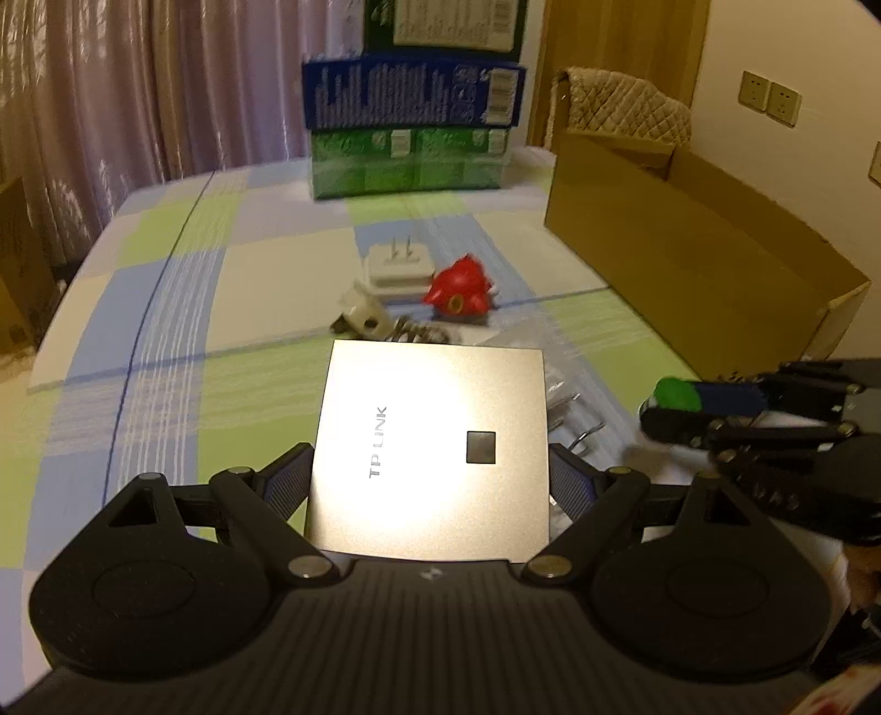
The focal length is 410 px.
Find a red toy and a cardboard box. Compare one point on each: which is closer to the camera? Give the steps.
Red toy: at (457, 291), depth ≈ 31.3 cm
Cardboard box: at (738, 284), depth ≈ 24.2 cm
Comparison: 24.2 < 31.3
Closer: cardboard box
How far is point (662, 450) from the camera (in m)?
0.250
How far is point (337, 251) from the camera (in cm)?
40.8
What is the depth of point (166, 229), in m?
0.435
